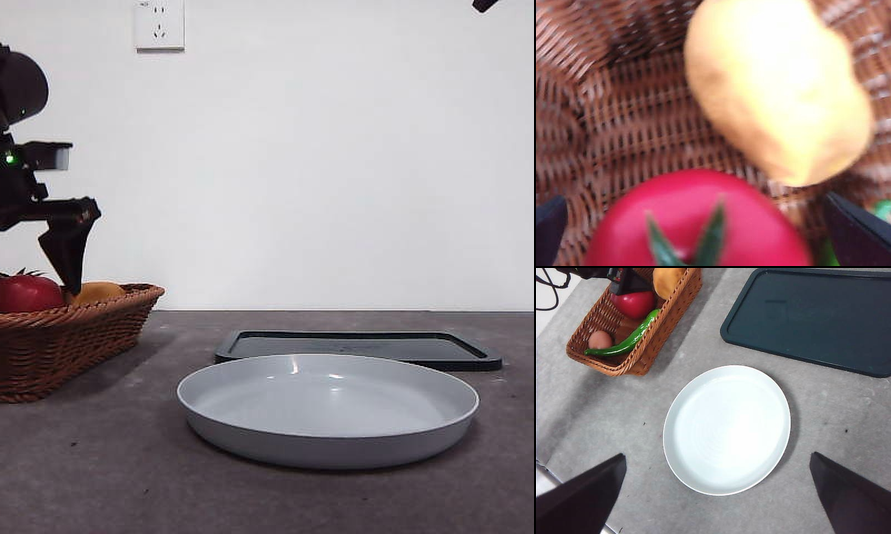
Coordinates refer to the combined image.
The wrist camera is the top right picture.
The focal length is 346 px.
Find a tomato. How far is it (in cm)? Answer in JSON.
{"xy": [695, 242], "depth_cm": 11.4}
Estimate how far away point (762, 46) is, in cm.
13.4
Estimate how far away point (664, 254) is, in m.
0.11
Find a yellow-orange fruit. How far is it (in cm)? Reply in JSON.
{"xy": [776, 74], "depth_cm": 13.3}
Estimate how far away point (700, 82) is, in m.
0.14
